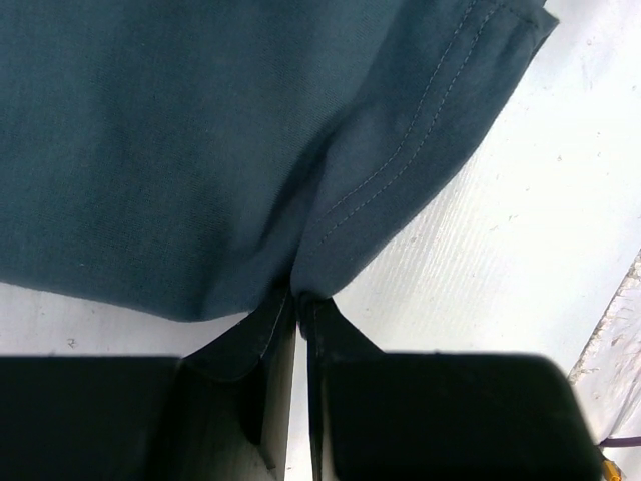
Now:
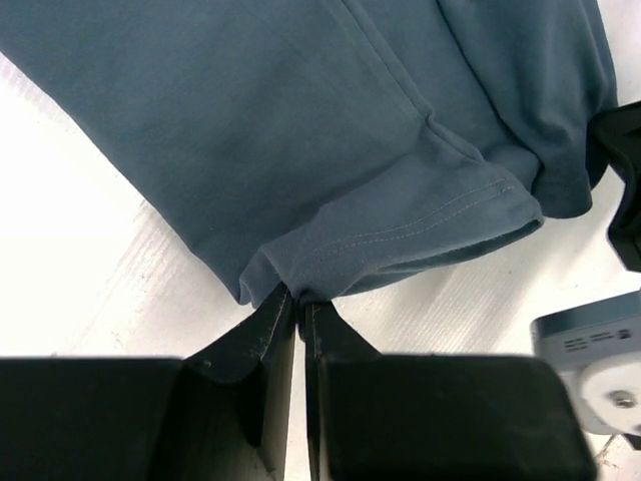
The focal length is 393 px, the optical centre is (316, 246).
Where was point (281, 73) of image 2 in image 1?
out of view
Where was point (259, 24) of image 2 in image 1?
out of view
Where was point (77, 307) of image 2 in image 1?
out of view
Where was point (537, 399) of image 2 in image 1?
on the gripper
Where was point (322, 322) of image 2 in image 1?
on the gripper
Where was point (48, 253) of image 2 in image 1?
out of view
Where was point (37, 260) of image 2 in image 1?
out of view
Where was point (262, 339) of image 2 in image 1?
on the gripper
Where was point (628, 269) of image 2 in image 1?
moved
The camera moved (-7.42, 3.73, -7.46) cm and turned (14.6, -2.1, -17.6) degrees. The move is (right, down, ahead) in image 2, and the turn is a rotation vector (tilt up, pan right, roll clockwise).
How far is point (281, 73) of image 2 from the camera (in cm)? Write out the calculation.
Same point in image 1: out of view, so can't triangulate
Depth ≈ 17.4 cm
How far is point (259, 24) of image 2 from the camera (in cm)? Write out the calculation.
Same point in image 1: out of view, so can't triangulate
Depth ≈ 16.6 cm
